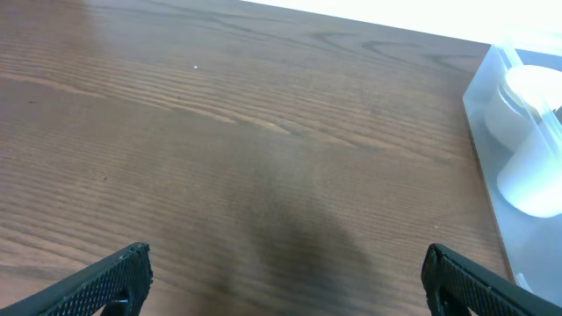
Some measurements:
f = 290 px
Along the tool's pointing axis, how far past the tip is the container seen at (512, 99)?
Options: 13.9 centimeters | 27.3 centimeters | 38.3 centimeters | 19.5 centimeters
19.5 centimeters
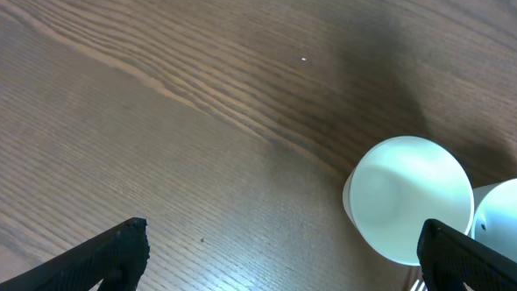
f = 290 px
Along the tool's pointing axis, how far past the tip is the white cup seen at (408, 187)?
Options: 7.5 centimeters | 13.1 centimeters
13.1 centimeters
